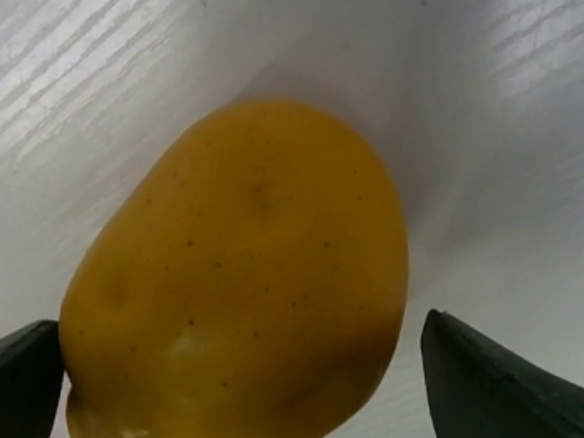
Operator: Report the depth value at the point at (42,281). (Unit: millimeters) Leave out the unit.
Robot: 186
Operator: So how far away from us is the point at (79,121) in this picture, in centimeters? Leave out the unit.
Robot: 16.4
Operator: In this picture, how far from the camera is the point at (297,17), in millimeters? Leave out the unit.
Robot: 149
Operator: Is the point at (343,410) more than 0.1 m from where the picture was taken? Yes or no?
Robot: yes
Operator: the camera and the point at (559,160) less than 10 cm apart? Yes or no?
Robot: no
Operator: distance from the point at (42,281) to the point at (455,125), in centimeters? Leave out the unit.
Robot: 12.0
